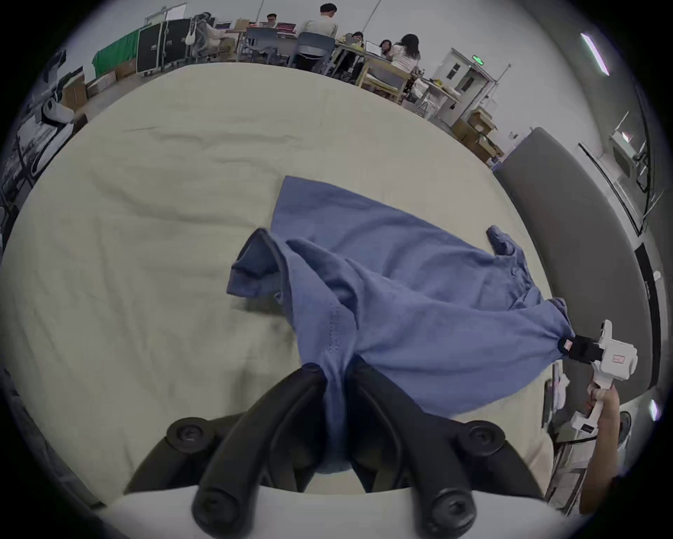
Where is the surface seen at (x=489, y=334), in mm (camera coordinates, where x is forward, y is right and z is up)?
(243, 241, -101)

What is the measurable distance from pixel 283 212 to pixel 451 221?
0.350m

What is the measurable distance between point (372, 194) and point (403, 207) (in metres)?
0.062

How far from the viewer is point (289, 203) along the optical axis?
0.784 feet

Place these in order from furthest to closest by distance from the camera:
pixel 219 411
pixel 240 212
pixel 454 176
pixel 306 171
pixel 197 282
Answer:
pixel 454 176, pixel 306 171, pixel 240 212, pixel 197 282, pixel 219 411

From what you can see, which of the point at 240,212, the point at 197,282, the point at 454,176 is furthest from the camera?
the point at 454,176

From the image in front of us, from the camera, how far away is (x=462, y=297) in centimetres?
26.3

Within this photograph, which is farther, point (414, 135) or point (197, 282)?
point (414, 135)

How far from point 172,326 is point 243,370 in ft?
0.263

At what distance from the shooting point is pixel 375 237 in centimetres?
25.1

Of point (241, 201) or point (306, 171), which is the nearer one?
point (241, 201)

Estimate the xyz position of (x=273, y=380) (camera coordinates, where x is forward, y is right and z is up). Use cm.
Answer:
(15.7, -5.7, -10.0)

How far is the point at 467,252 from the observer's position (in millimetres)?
285

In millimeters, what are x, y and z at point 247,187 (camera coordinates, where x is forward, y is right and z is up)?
(235, -119, 111)

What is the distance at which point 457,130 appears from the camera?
3803mm

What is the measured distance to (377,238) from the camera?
25.2 cm

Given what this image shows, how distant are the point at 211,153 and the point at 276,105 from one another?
273mm

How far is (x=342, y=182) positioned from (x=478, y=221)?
0.410m

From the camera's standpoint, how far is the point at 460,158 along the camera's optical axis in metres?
0.703

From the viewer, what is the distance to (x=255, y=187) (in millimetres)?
239

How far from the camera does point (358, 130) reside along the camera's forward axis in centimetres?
42.6

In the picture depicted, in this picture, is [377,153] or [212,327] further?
[377,153]

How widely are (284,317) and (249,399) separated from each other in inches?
3.36
